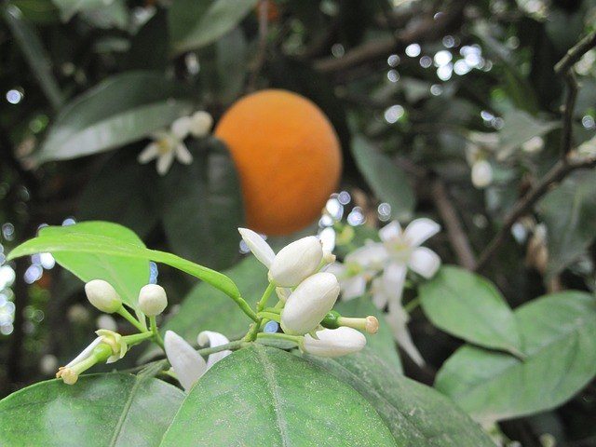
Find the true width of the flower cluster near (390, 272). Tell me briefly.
Maybe 1.6 inches.
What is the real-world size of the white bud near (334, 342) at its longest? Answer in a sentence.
It measures roughly 0.7 inches.
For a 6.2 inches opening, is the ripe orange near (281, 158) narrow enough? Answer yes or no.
Yes
